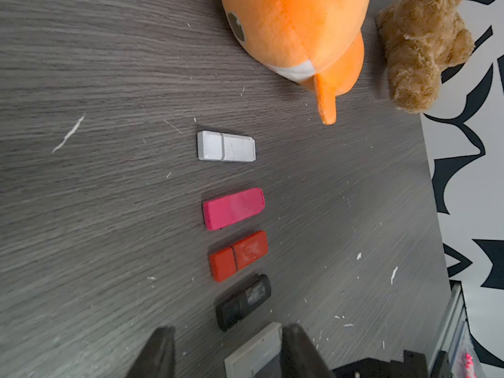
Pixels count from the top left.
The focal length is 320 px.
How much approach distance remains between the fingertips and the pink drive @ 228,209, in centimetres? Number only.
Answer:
12.4
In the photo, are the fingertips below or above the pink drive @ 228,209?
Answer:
Below.
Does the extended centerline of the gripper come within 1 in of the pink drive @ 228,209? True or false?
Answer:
False.
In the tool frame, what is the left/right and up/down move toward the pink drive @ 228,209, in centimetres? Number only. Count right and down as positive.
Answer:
(0.4, 3.9)
